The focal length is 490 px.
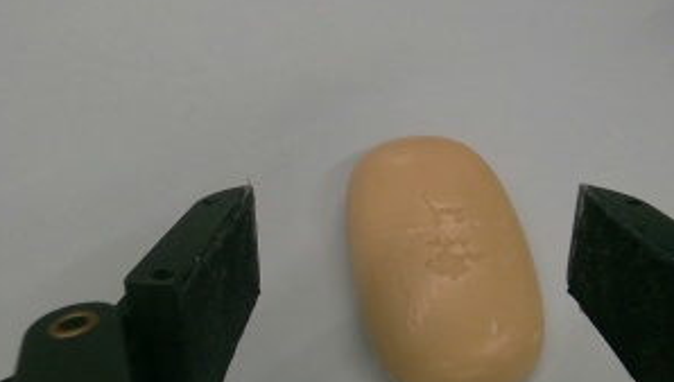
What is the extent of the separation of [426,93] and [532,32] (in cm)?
7.0

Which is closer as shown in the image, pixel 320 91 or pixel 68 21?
pixel 320 91

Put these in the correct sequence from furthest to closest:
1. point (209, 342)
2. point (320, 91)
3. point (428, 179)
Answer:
point (320, 91), point (428, 179), point (209, 342)

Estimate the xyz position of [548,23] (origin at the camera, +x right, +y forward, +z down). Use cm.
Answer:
(10.5, 23.8, -8.3)

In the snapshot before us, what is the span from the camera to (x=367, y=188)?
16.6 cm

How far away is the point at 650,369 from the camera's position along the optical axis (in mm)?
73

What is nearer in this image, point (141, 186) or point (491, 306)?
point (491, 306)

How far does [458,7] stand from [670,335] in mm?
209

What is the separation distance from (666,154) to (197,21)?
0.709 feet

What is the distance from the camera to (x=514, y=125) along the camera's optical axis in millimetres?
203

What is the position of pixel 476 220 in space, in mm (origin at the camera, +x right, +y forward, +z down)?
(44, 155, 9)

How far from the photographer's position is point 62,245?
0.174 metres

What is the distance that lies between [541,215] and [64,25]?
22.8 centimetres

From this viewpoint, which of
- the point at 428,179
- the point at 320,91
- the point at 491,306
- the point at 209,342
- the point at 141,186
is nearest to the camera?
the point at 209,342

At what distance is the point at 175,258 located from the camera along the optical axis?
0.074m

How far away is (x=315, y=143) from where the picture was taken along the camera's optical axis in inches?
7.79

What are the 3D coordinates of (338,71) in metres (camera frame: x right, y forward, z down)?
(0.001, 0.219, -0.053)

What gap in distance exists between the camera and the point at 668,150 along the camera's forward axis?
0.643ft

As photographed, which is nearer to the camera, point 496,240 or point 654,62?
point 496,240

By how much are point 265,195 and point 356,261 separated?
4.8 centimetres

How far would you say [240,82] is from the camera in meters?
0.215

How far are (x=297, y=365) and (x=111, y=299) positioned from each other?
0.212 feet

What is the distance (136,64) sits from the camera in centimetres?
22.1
